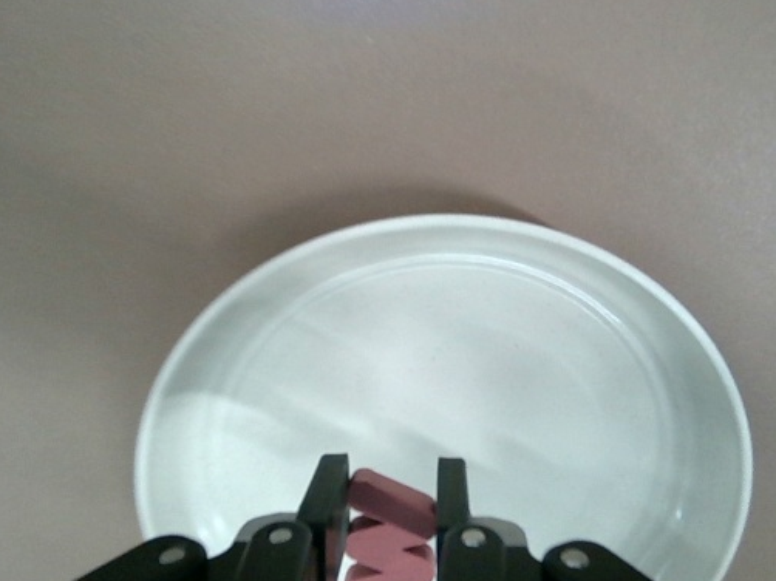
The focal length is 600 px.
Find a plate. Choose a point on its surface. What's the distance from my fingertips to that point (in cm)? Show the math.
Where the fingertips would meet: pixel (395, 495), depth: about 16.4 cm
Plate: pixel (398, 343), depth: about 19.5 cm
Forward = object depth - fingertip depth = 19.5 - 16.4 = 3.1 cm
Right of the fingertips: about -0.1 cm
Down from the fingertips: about -3.8 cm
Distance = sqrt(forward^2 + right^2 + down^2) = sqrt(3.1^2 + (-0.1)^2 + (-3.8)^2) = 4.9 cm
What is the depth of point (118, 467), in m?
0.216
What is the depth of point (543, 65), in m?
0.174
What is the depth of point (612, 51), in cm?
17.3
